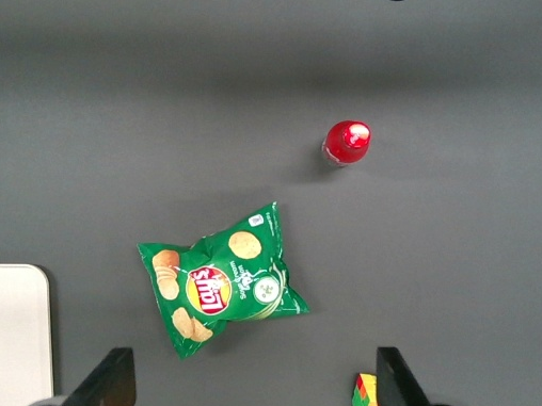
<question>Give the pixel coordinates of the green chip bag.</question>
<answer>(219, 290)</answer>
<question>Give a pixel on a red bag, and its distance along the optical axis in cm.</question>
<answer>I can't answer that: there isn't a red bag in the photo.</answer>
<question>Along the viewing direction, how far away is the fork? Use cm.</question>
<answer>I can't find the fork in this picture.</answer>
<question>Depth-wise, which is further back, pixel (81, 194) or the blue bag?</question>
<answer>I can't answer that: there isn't a blue bag in the photo.</answer>
